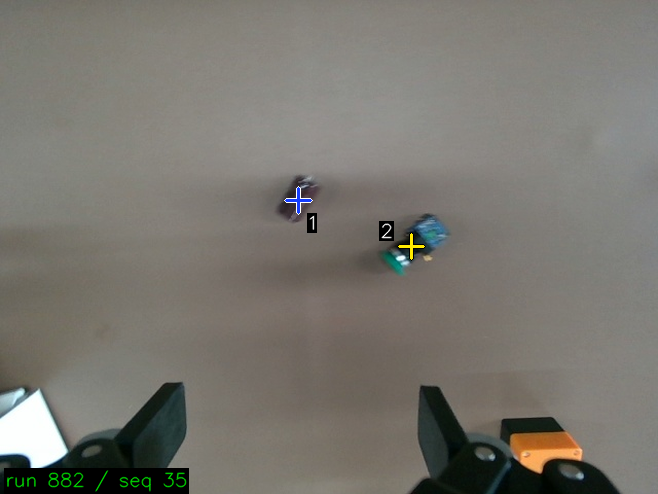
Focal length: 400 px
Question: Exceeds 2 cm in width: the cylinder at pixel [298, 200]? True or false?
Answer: true

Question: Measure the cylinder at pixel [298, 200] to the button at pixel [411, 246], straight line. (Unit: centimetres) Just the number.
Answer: 14.6

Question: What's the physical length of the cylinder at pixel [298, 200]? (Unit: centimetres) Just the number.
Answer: 5.6

